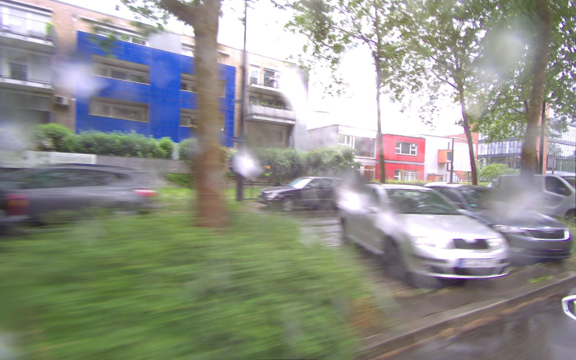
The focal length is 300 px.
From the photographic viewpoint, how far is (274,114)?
93.0ft

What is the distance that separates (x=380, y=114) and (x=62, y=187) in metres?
15.0

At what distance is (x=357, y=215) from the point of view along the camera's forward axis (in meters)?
5.97

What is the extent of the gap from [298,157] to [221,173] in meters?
21.8

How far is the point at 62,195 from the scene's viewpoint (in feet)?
20.6

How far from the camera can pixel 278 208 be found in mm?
5281

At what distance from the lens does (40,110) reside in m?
19.4

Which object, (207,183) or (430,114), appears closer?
(207,183)

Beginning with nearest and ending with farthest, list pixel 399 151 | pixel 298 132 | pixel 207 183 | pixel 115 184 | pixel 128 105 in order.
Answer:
pixel 207 183 → pixel 115 184 → pixel 128 105 → pixel 298 132 → pixel 399 151

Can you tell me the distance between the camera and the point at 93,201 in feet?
21.3

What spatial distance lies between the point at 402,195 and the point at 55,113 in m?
24.7

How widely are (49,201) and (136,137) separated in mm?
15110

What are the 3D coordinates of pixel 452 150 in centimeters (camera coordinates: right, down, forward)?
(2313, -435, 4210)

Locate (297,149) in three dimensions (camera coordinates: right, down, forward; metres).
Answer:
(0.63, -2.80, 26.35)

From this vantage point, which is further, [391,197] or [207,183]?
[391,197]

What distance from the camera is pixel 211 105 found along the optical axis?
4.30 meters

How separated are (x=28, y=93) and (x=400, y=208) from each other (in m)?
26.1

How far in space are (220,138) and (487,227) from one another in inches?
164

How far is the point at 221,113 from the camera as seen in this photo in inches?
176

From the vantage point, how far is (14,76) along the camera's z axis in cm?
1960

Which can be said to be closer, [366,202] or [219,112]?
[219,112]

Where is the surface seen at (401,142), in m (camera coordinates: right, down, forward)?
(16.48, -5.64, 43.58)

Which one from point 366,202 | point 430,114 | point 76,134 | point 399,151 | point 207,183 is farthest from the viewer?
point 399,151
